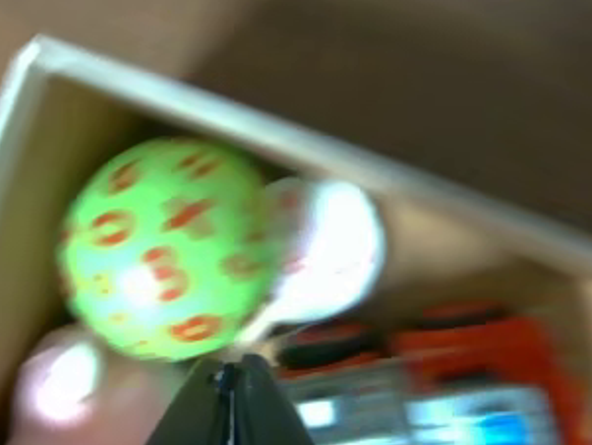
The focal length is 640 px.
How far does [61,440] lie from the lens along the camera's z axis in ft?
0.594

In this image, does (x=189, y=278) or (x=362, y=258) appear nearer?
(x=189, y=278)

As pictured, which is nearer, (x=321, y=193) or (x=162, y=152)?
(x=162, y=152)

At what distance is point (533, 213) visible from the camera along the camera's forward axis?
0.754ft

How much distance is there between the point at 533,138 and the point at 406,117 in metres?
0.044

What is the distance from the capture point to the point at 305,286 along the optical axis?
8.09 inches

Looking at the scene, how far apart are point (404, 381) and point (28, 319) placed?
4.38 inches

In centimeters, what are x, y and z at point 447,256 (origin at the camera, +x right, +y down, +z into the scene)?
(5.2, 1.2, 23.1)

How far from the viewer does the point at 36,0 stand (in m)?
0.241

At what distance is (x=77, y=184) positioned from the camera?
18.7 cm

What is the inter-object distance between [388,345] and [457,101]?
0.295 ft

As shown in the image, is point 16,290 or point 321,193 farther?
point 321,193

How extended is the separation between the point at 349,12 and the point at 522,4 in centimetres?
6.0

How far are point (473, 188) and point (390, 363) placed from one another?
77 mm

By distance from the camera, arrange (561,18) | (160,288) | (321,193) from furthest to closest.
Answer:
(561,18)
(321,193)
(160,288)

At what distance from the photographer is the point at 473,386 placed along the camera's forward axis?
16.8 cm

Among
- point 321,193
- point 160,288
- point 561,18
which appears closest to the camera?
point 160,288

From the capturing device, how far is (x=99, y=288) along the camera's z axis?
0.167 metres

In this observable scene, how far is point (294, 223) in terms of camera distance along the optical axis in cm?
19.9

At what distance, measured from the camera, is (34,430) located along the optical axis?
183 mm

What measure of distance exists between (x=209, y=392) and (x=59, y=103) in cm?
10.4

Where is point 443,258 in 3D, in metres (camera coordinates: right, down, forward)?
(0.051, 0.012, 0.232)

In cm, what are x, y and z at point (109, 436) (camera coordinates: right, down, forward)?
(-5.4, 6.1, 18.4)
